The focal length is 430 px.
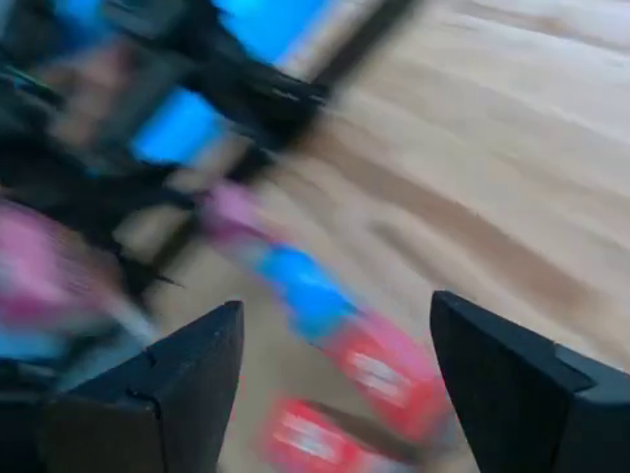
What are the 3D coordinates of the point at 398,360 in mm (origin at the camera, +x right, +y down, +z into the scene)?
(50, 75, 259)

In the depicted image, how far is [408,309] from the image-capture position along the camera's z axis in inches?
17.80

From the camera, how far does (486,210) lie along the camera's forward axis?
458 mm

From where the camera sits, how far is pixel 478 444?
0.083 m

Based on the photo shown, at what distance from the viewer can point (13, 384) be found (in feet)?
2.094

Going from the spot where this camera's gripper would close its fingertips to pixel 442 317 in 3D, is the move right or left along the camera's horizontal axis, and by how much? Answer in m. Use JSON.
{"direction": "right", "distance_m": 0.023}

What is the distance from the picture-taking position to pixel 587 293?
0.376 m

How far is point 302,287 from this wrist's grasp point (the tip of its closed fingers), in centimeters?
20.6

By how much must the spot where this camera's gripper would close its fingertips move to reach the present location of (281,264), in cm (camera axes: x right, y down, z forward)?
(-3.2, 0.3, 22.4)

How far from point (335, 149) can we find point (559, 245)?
323 mm

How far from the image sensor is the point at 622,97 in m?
0.437

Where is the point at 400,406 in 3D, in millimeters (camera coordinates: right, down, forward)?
(49, 98, 246)

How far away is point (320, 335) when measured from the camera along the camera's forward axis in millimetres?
303

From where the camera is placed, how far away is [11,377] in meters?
0.635

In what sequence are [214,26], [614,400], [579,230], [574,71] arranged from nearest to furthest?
[614,400]
[579,230]
[574,71]
[214,26]

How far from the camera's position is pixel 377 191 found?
546mm

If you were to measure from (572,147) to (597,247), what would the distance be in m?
0.113

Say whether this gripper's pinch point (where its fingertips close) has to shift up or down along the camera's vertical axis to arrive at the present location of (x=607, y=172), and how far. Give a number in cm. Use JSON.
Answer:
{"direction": "up", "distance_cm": 7.9}

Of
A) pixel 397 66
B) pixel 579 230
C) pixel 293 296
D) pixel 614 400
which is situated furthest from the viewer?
pixel 397 66

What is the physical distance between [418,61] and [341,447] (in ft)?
1.763

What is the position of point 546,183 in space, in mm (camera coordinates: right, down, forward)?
(233, -54, 437)

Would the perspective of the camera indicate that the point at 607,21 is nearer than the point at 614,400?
No

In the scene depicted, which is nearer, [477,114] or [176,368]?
[176,368]

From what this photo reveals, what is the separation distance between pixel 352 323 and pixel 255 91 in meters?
0.424

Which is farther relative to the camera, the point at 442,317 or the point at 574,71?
the point at 574,71

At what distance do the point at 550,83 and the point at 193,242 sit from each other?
20.87 inches

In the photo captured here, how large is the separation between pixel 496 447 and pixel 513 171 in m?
0.437
